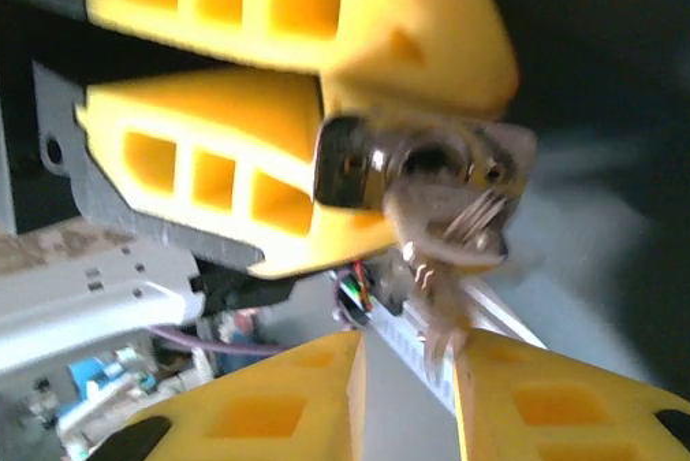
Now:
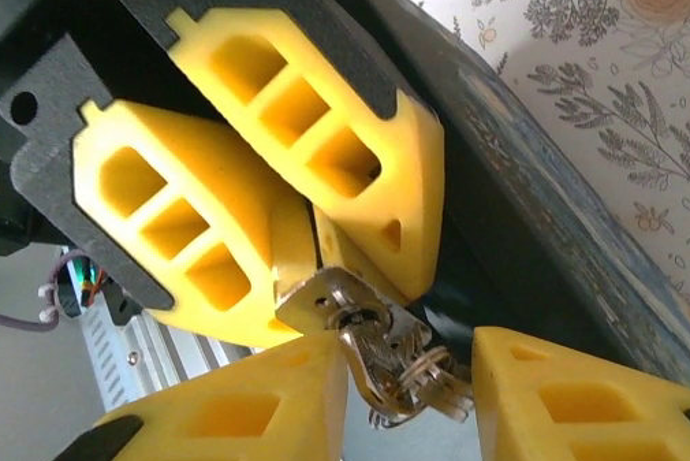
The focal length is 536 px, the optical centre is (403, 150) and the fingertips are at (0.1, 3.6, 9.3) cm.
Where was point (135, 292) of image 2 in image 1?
[227, 260]
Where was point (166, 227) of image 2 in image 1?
[214, 186]
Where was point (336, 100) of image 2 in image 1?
out of view
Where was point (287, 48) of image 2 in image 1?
out of view
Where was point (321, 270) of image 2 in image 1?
[322, 134]
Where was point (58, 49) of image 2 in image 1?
[37, 80]
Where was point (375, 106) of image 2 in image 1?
out of view
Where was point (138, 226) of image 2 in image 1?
[187, 198]
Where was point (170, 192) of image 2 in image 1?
[184, 149]
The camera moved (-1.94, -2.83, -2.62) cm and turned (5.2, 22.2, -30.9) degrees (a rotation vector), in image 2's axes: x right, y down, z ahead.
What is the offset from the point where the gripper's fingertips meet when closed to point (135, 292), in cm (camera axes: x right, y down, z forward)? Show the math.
Same point in image 1: (227, 260)
Lens distortion: small
With the camera's turn undone = (227, 260) rotated by (-5.2, -22.2, 30.9) degrees = (-109, 143)
Disparity in x = -109 - 135 = -244 px
Pixels from centre = -109 - 403 = -512 px
Depth = (focal length * move right - pixels from centre * move ahead) / disparity = (536 * (-1.94) - (-512) * (-2.62)) / (-244) = (-1039.84 - 1341.44) / (-244) = -2381.28 / (-244) = 9.8 cm
Right of the camera = (x - centre x) * depth / focal length = (135 - 403) * 9.8 / 536 = -4.9 cm
Down from the camera = (y - centre y) * depth / focal length = (292 - 150) * 9.8 / 536 = 2.6 cm
Offset = (right, down, depth) - fingertips = (-4.9, 2.6, 9.8) - (0.1, 3.6, 9.3) = (-5.0, -1.0, 0.5) cm
If I closed now, would that point be between the fingertips? no
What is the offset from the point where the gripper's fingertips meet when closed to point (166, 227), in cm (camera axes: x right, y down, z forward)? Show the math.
Same point in image 1: (214, 186)
Lens distortion: small
With the camera's turn undone = (214, 186) rotated by (-5.2, -22.2, 30.9) degrees = (-65, 55)
Disparity in x = -65 - 166 = -231 px
Pixels from centre = -65 - 403 = -468 px
Depth = (focal length * move right - pixels from centre * move ahead) / disparity = (536 * (-1.94) - (-468) * (-2.62)) / (-231) = (-1039.84 - 1226.16) / (-231) = -2266 / (-231) = 9.8 cm
Right of the camera = (x - centre x) * depth / focal length = (166 - 403) * 9.8 / 536 = -4.3 cm
Down from the camera = (y - centre y) * depth / focal length = (227 - 150) * 9.8 / 536 = 1.4 cm
Offset = (right, down, depth) - fingertips = (-4.3, 1.4, 9.8) - (0.1, 3.6, 9.3) = (-4.4, -2.2, 0.5) cm
If I closed now, would that point be between the fingertips? maybe
